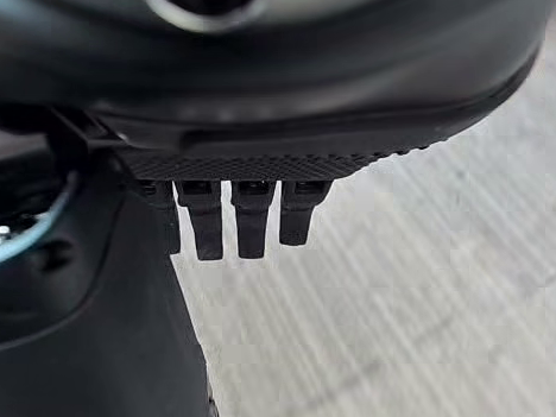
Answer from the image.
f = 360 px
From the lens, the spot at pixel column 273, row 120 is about 6.1 centimetres away.
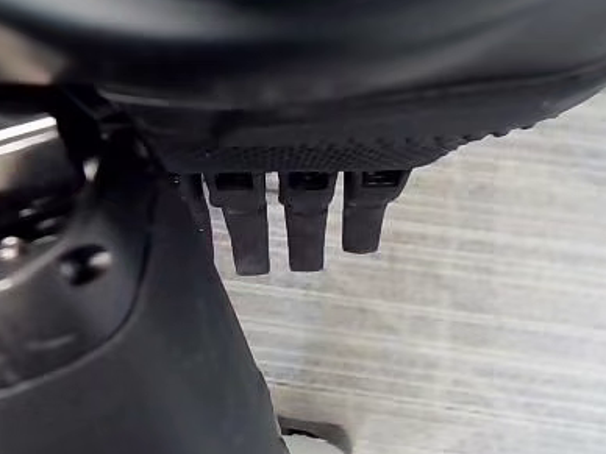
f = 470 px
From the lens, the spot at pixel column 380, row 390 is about 61.8 centimetres away.
